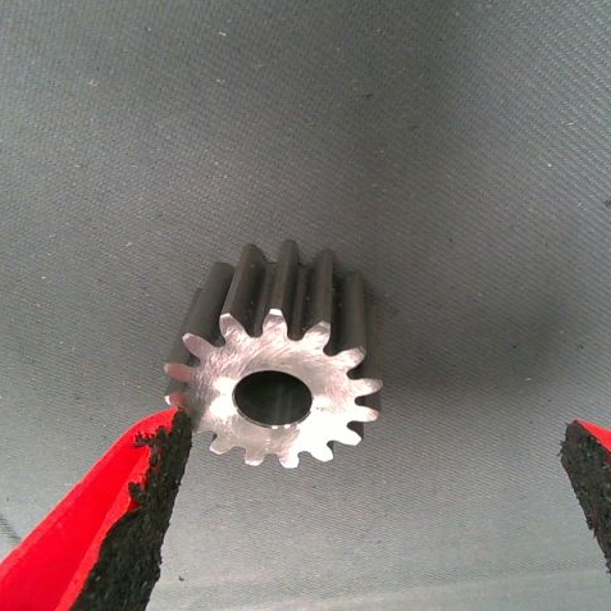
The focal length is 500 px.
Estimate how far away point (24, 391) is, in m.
0.120
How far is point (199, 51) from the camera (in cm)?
8.1
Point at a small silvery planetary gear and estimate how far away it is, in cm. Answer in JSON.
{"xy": [287, 399], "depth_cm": 9.7}
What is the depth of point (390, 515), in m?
0.157
